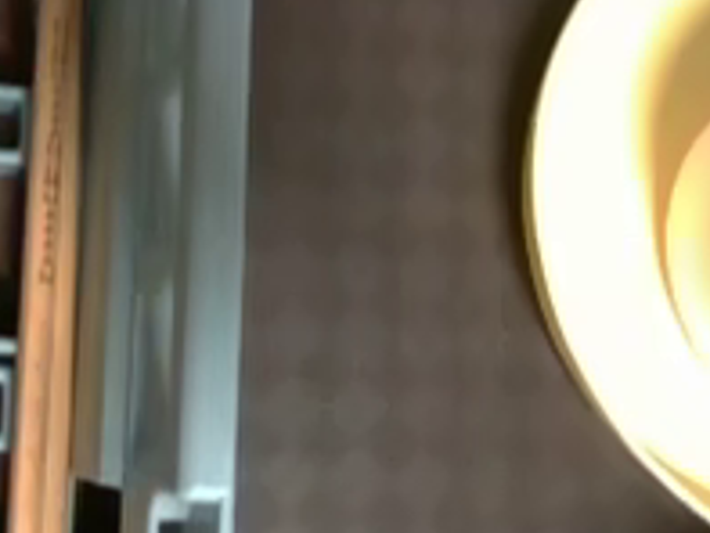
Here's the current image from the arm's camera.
Give the 3D distance separating the surface at column 466, row 23 and the surface at column 19, row 505. I need it in cm.
about 17.6 centimeters
What is the depth value of the wooden chopstick at pixel column 45, row 372 (cm)?
about 25.4 centimeters
Camera distance of the yellow plate at pixel column 625, row 228 (cm)?
about 32.9 centimeters
Estimate the distance from the camera to the surface at column 358, row 459. I need it in cm.
about 30.5 centimeters
Tell me which of the surface at column 466, row 23 and the surface at column 182, row 383 sits nearer to the lens.
the surface at column 182, row 383
Need to know the nearer one: the surface at column 538, row 408 or the surface at column 210, row 160.
the surface at column 210, row 160
What's the range from the camera to the surface at column 664, row 390 (cm)?
about 32.8 centimeters
